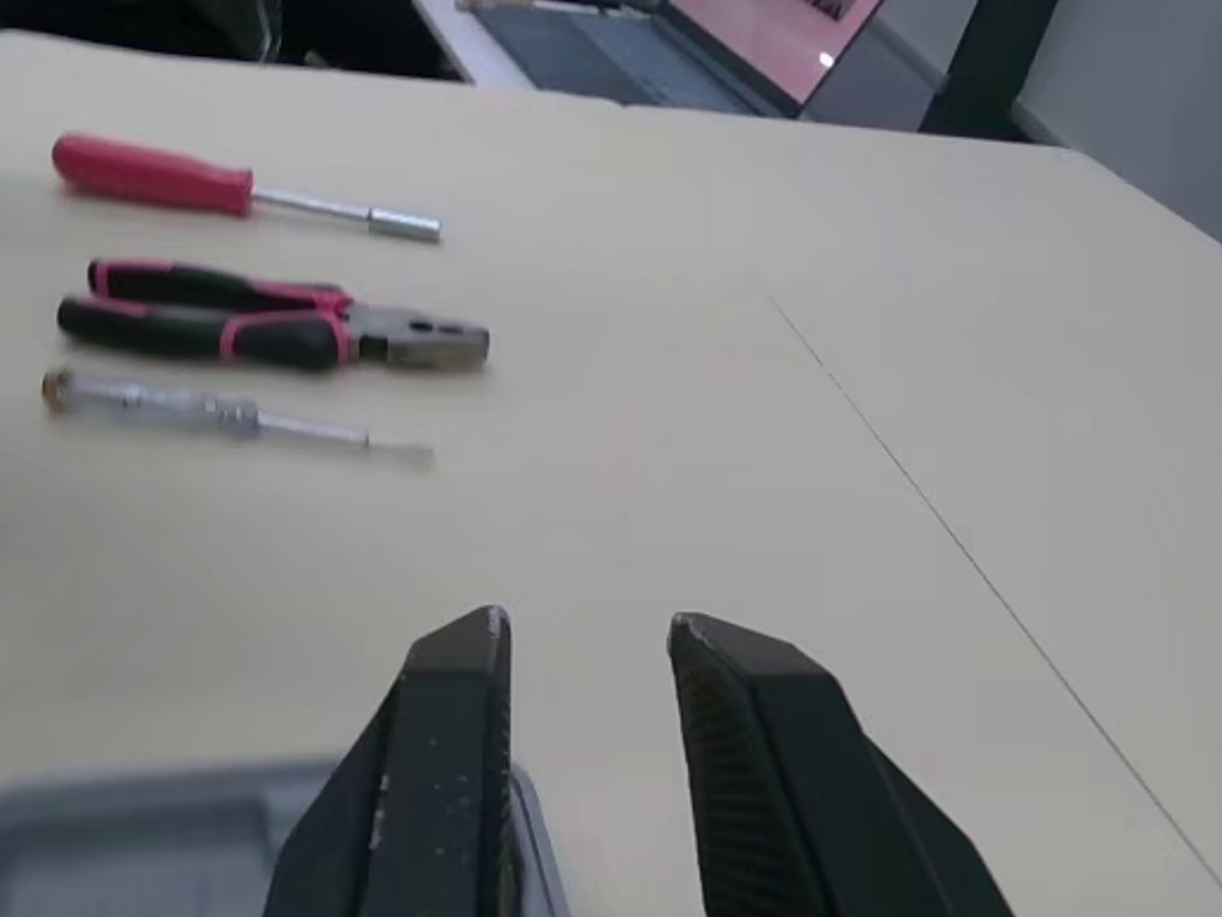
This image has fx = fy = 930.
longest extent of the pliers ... 5.9 inches
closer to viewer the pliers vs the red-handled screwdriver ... the pliers
